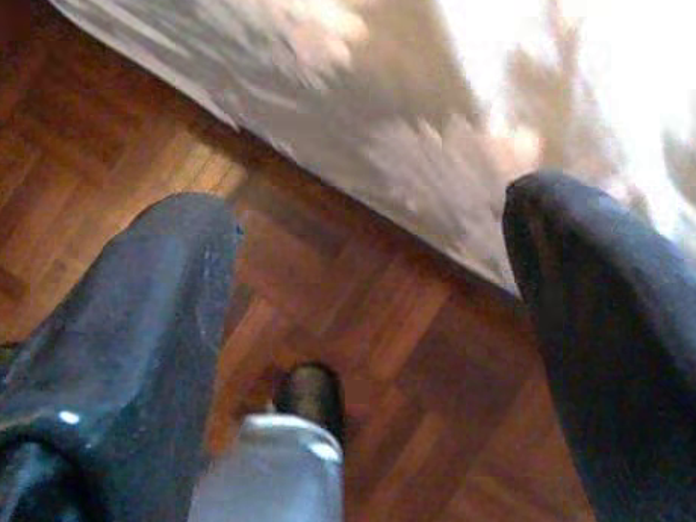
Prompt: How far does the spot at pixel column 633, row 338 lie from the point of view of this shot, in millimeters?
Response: 64

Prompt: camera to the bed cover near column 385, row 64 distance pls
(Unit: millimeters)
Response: 250

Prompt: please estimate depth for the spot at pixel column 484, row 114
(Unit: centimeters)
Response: 24.6

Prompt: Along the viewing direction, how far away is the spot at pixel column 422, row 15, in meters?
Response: 0.213

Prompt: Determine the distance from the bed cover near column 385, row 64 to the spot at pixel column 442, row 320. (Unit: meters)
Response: 0.465

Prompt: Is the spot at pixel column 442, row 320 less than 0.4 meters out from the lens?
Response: Nope.

